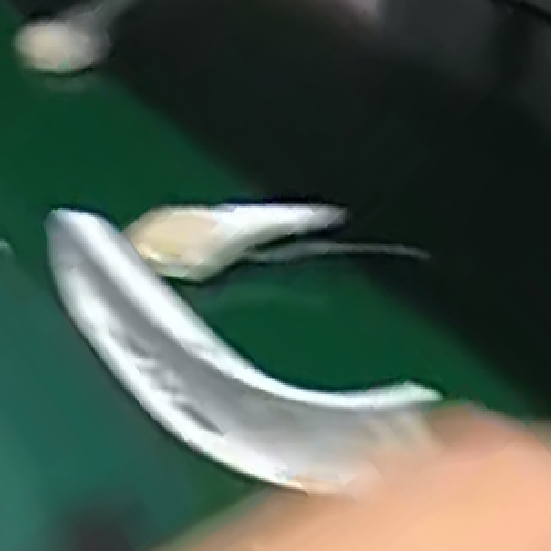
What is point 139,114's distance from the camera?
903 millimetres

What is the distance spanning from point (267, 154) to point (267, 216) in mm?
379

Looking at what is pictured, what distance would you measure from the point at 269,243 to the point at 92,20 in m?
0.281

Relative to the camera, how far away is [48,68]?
846 mm

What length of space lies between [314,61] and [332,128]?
0.062m

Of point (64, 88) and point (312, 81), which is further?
point (312, 81)

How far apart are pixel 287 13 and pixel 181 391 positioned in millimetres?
455

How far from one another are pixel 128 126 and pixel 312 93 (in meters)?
0.166

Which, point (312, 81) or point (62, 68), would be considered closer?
point (62, 68)

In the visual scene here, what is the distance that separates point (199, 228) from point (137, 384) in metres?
0.099

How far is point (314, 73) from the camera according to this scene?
3.289 ft

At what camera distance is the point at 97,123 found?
2.899 ft

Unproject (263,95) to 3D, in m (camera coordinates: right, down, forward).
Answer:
(-0.008, -0.128, 0.982)

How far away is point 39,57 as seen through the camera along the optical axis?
2.771ft

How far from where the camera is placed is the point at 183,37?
88.9cm

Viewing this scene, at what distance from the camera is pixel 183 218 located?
2.102 feet

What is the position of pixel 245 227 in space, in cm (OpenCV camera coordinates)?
(-1.4, -2.2, 64.0)

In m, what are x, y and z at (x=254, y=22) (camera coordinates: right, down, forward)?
(-0.014, -0.172, 0.935)

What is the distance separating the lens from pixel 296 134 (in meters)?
1.018

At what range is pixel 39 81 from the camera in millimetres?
839
